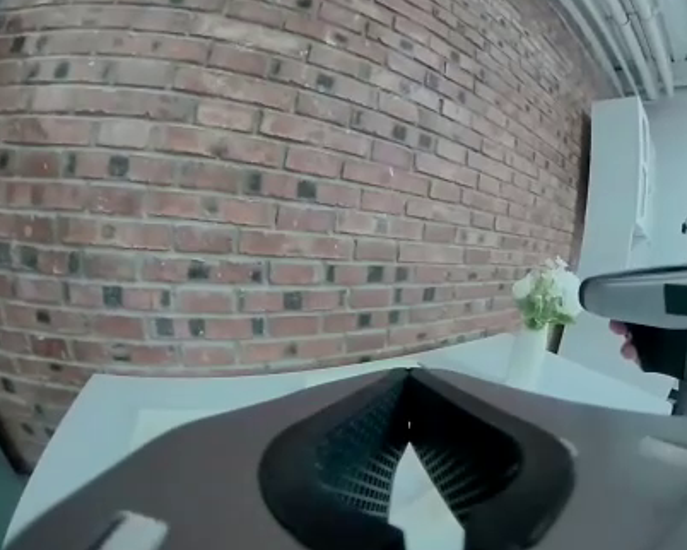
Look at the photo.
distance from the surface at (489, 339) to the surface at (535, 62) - 116.0 centimeters
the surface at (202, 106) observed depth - 41.9 centimeters
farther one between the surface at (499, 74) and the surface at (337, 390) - the surface at (499, 74)
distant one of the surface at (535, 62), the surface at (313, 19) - the surface at (535, 62)
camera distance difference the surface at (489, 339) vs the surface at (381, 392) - 71.6 centimeters
